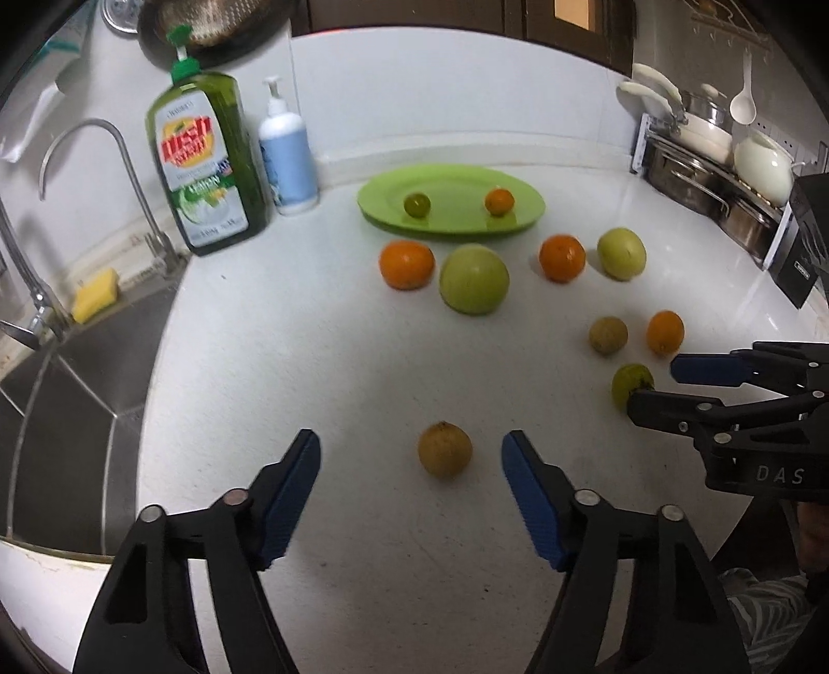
If the dish soap bottle seen at (208, 161) tows the small brown fruit seen at (444, 449) behind it, which way is the pair heading in the image, left or right?
A) right
B) left
Answer: B
With only rightward moves allowed in the camera's view, which of the dish soap bottle seen at (208, 161) or the small brown fruit seen at (444, 449) should be moved to close the gap between them?
A) the small brown fruit
B) the dish soap bottle
Answer: B
If you index the photo as a matrix with rows counted from the top, does the small brown fruit seen at (444, 449) sit in a later row than the dish soap bottle seen at (208, 161)?
A) no
B) yes
Answer: B
